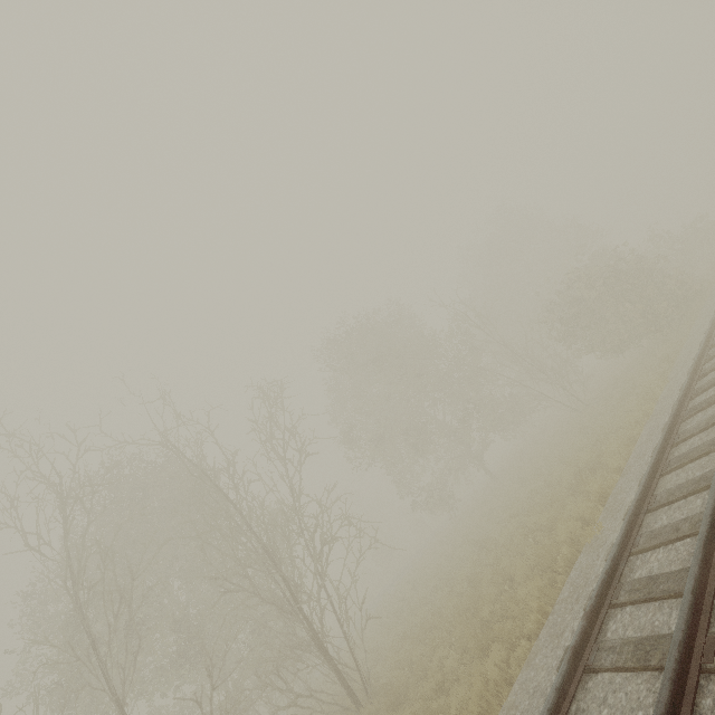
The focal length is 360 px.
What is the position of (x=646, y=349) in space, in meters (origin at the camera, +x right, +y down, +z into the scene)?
(16.07, -0.47, 19.89)

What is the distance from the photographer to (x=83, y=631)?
14055 millimetres

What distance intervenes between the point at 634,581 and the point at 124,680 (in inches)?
503

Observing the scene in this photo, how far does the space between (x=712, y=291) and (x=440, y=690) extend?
20370 millimetres

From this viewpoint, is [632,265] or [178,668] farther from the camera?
[632,265]

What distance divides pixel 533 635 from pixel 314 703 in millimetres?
16469

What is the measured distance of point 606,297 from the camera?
18531mm

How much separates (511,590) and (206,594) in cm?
1705

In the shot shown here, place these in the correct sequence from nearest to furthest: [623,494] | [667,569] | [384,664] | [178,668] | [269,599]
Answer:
1. [667,569]
2. [623,494]
3. [269,599]
4. [384,664]
5. [178,668]

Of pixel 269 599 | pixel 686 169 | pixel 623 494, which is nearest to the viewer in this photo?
pixel 623 494

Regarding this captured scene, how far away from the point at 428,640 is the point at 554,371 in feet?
47.2

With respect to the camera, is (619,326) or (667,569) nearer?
(667,569)

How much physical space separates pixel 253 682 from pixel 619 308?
2659cm

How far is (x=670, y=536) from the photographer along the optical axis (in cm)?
496

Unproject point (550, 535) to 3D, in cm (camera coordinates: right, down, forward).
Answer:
(563, 520, 1044)

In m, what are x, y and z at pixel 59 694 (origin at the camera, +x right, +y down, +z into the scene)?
(-12.30, 13.91, 14.77)

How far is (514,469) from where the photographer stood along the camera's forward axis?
23484 millimetres

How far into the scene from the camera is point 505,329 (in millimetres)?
33938

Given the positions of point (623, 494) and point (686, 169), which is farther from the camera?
point (686, 169)

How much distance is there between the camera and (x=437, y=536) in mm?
28719

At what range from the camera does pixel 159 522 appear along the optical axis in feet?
63.7

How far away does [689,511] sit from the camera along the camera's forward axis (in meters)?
5.17
